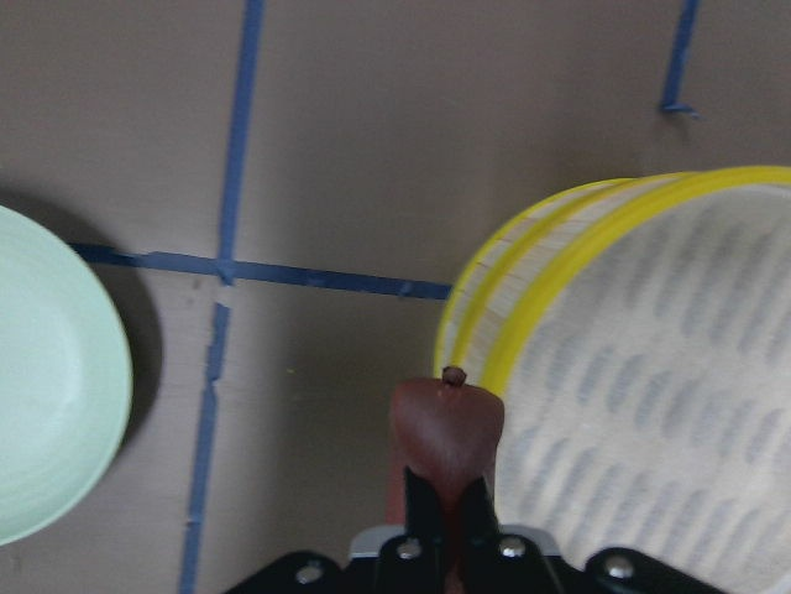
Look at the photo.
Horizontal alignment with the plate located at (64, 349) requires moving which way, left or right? left
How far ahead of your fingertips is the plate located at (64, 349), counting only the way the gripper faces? around 16.7 centimetres
